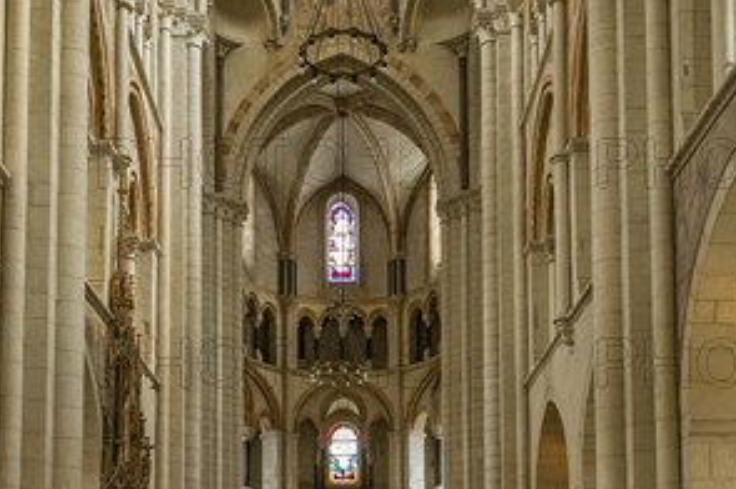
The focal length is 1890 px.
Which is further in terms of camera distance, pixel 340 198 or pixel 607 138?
pixel 340 198

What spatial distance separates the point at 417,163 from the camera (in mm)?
57135

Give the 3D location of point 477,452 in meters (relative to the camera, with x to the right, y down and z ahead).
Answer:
(2.33, 4.43, 40.23)

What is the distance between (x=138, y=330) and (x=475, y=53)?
15563 mm

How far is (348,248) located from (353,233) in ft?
1.65

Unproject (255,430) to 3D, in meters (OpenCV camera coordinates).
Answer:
(-3.34, 5.53, 56.19)

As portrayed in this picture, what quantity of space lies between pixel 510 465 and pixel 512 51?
748cm

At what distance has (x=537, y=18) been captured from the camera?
30.6 meters

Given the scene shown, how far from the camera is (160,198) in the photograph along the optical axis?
34134mm

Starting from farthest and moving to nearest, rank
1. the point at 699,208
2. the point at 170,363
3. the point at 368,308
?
the point at 368,308, the point at 170,363, the point at 699,208

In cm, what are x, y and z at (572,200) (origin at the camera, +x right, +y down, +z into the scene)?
(272, -58, 2511)

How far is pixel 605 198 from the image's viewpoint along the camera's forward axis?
20.0m

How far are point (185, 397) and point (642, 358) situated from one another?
17.4 metres

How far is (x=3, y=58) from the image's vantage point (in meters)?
18.6

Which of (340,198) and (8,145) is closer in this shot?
(8,145)

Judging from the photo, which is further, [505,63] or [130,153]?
[505,63]

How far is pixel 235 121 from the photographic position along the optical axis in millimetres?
45221

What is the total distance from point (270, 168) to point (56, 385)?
37.4 m

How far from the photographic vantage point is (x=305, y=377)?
5707cm

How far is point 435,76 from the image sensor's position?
45.6 meters

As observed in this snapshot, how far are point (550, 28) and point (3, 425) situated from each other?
1225 cm

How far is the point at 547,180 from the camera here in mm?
29989

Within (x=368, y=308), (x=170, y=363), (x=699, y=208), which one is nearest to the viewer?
(x=699, y=208)
